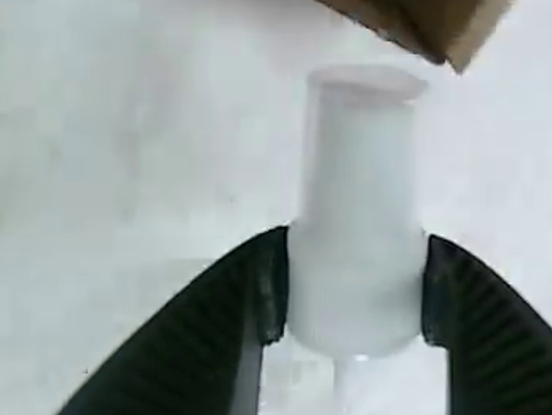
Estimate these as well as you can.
> From where this photo was taken, how far away is the white table at pixel (34, 102)? No need to be exact. Spell it out.
seven inches
> From where this photo was taken, how far away is pixel (469, 162)? No need to be exact. Spell it out.
seven inches
> From where this photo was taken, how far away is pixel (354, 35)? No need to be exact. Spell it out.
seven inches
> From where this photo was taken, how far away is pixel (90, 297)? No need to be exact. Spell it out.
eight inches
> From where this photo was taken, how far away is pixel (99, 358)? No need to be exact. Spell it out.
eight inches
> From where this photo was taken, how far away is pixel (303, 64)? No need to be exact. Spell it out.
seven inches
